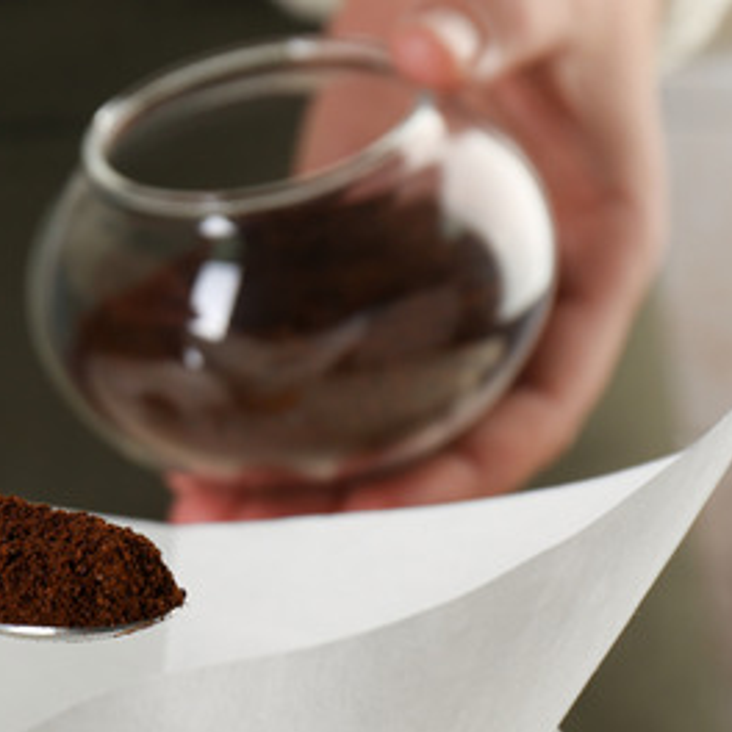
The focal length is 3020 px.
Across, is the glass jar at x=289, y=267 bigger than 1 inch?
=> yep
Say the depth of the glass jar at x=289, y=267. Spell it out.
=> eighteen inches
